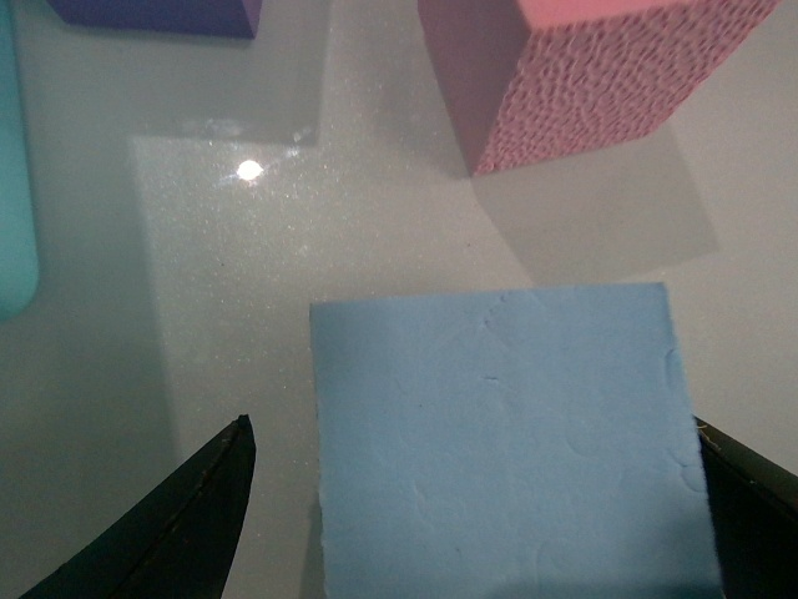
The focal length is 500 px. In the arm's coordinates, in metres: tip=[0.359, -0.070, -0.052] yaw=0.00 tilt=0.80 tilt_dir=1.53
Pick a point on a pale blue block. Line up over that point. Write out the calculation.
Pale blue block: pixel (505, 436)
Spot straight below the gripper: (442, 411)
Offset right in the picture ≈ 0.006 m
Offset up in the picture ≈ -0.006 m
Picture right, in the arm's axes = (cos(yaw), sin(yaw)) = (cos(0.00), sin(0.00)) = (1.000, 0.000)
Picture up, in the arm's axes = (-sin(yaw), cos(yaw)) = (0.000, 1.000)
Move = offset right × picture right + offset up × picture up = 0.006 × (1.000, 0.000) + (-0.006) × (0.000, 1.000) = (0.006, -0.006) m
New position = tip + move = (0.359, -0.070) + (0.006, -0.006) = (0.365, -0.076) m
Length of the move = √(0.006² + (-0.006)²) = 0.008 m
Lined up before the move (within 0.02 m)? 0.008 < 0.02, so yes
